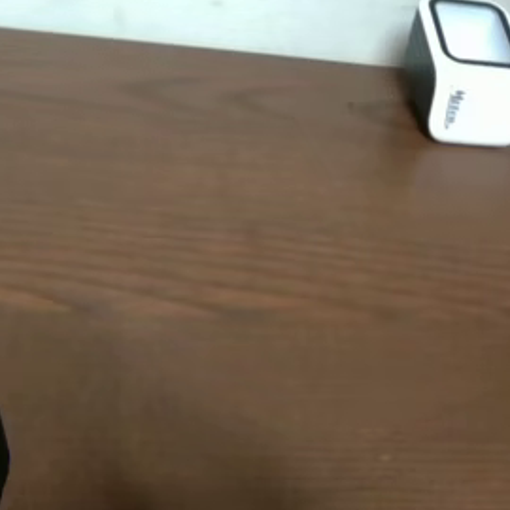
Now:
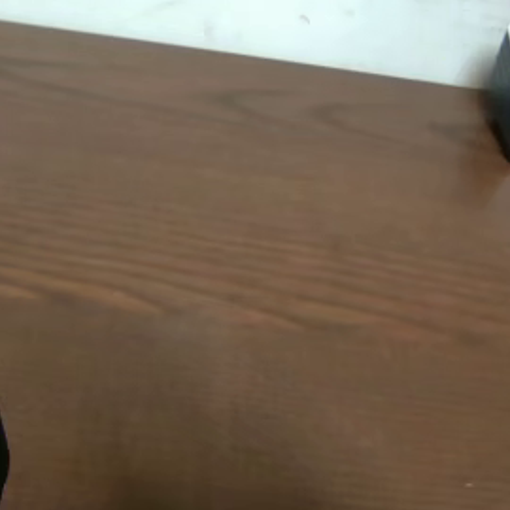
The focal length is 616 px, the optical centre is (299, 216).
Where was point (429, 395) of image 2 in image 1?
[346, 372]
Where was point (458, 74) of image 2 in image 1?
[372, 53]
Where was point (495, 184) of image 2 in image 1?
[413, 160]
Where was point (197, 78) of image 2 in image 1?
[108, 69]
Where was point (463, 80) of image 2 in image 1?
[378, 58]
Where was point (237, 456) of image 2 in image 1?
[150, 449]
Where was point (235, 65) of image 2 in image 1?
[148, 53]
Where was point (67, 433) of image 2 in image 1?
out of view
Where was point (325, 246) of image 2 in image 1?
[241, 232]
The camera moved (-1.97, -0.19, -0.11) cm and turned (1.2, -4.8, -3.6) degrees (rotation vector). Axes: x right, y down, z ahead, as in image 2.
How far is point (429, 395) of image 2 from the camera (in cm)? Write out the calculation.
Match in image 1: (346, 372)
Lens distortion: small
Without the rotation = (346, 372) rotated by (-1.2, 4.8, 3.6) degrees = (388, 392)
Shift in x = 388 - 429 = -41 px
Pixels from centre = 388 - 299 = 89 px
Depth = (focal length * move right - pixels from centre * move ahead) / shift = (616 * (-1.97) - 89 * (-0.11)) / (-41) = (-1213.52 - (-9.79)) / (-41) = -1203.73 / (-41) = 29.4 cm
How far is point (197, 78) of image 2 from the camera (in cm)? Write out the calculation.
Match in image 1: (108, 69)
Lens distortion: small
Without the rotation = (108, 69) rotated by (-1.2, 4.8, 3.6) degrees = (173, 76)
Shift in x = 173 - 197 = -24 px
Pixels from centre = 173 - 299 = -126 px
Depth = (focal length * move right - pixels from centre * move ahead) / shift = (616 * (-1.97) - (-126) * (-0.11)) / (-24) = (-1213.52 - 13.86) / (-24) = -1227.38 / (-24) = 51.1 cm
